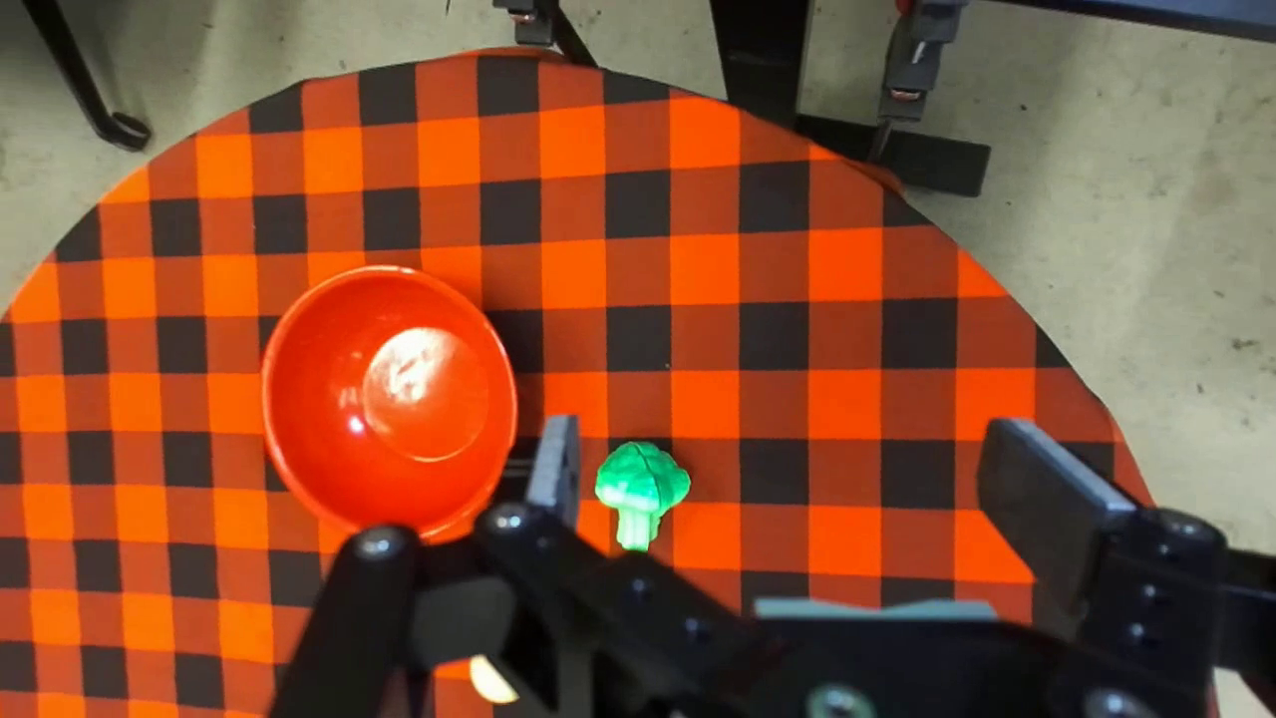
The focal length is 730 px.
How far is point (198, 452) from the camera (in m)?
0.52
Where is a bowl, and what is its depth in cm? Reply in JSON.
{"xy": [387, 375], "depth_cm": 47.9}
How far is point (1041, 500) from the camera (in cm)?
13.9
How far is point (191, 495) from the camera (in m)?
0.52
